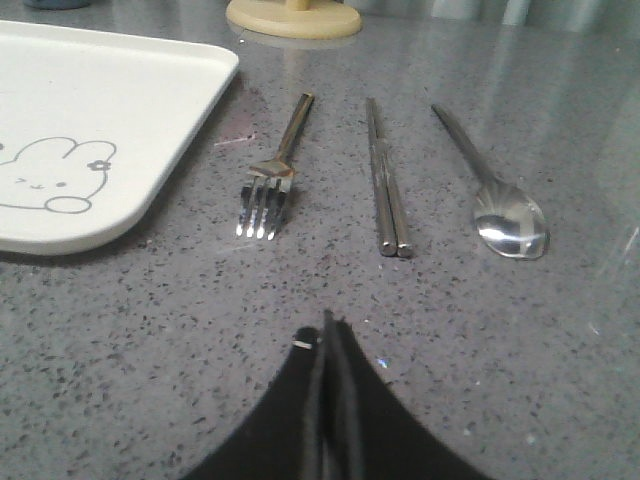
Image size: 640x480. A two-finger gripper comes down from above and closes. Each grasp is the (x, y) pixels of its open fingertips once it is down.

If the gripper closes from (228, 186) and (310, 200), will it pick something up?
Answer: Yes

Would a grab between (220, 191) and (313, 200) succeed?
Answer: Yes

